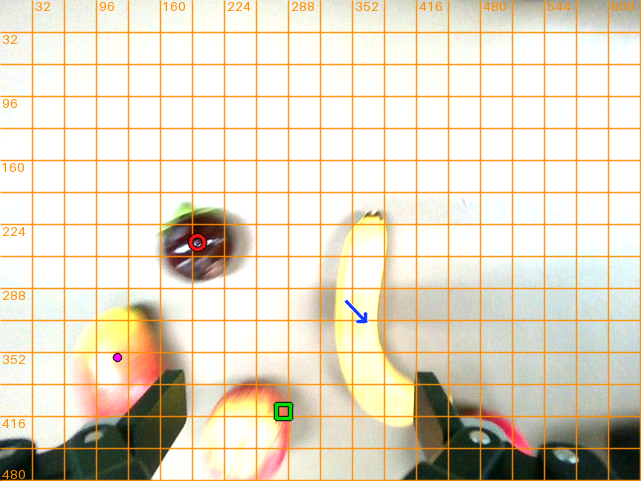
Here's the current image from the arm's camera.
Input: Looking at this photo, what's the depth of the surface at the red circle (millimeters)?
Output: 305 mm.
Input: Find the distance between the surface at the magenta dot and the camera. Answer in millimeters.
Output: 313 mm.
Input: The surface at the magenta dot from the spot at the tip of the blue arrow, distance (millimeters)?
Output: 204 mm.
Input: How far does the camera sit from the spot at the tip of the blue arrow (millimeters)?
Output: 320 mm.
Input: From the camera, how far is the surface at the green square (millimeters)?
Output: 332 mm.
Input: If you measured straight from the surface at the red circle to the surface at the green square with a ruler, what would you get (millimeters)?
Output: 160 mm.
